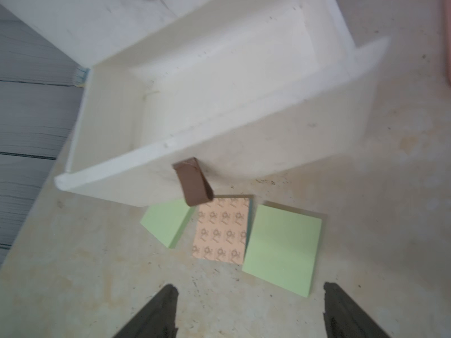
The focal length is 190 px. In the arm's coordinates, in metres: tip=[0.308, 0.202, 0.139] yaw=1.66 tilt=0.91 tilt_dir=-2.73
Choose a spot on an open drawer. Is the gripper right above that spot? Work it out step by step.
Open drawer: pixel (125, 172)
Going straight down, the gripper lands at: (296, 271)
Error right in the image ≈ -0.098 m
Error up in the image ≈ 0.065 m
Image right, in the arm's axes = (cos(yaw), sin(yaw)) = (cos(1.66), sin(1.66)) = (-0.089, 0.996)
Image up, in the arm's axes = (-sin(yaw), cos(yaw)) = (-0.996, -0.089)
Move = error right × image right + error up × image up = -0.098 × (-0.089, 0.996) + 0.065 × (-0.996, -0.089) = (-0.056, -0.103) m
New position = tip + move = (0.308, 0.202) + (-0.056, -0.103) = (0.252, 0.099) m
Length of the move = √((-0.056)² + (-0.103)²) = 0.117 m
Lined up (within 0.02 m)? 0.117 ≥ 0.02, so no
